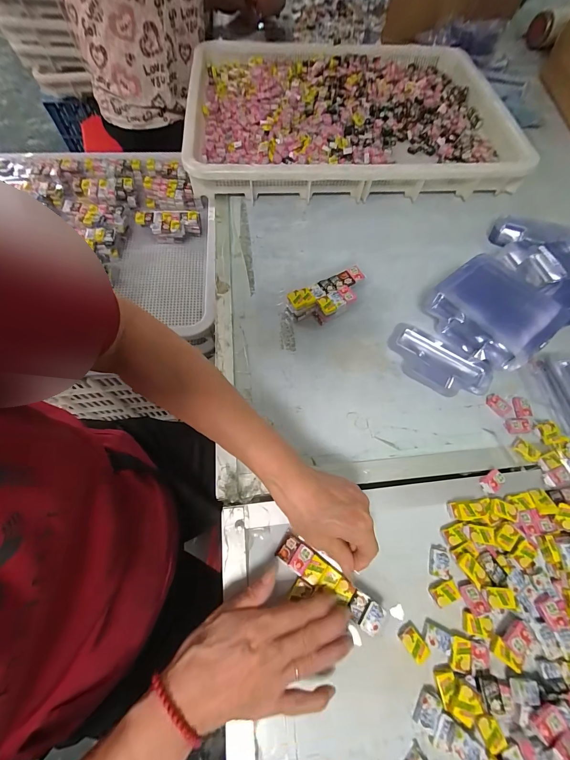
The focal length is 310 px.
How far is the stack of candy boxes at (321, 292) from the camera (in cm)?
44.0
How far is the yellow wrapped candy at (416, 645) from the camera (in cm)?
29.2
